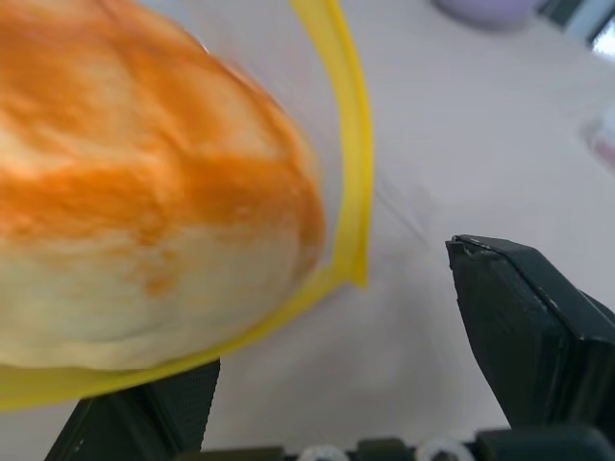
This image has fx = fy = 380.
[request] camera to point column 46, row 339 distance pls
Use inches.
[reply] In camera coordinates, point column 46, row 339 has a depth of 2.3 inches.
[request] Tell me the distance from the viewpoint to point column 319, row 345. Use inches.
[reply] The distance between the lens and point column 319, row 345 is 4.3 inches.
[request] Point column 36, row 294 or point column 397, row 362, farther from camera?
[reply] Comparing point column 36, row 294 with point column 397, row 362, the object at greater depth is point column 397, row 362.
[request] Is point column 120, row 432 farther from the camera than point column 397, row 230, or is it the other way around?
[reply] Looking at point column 120, row 432 and point column 397, row 230, the one further back is point column 397, row 230.
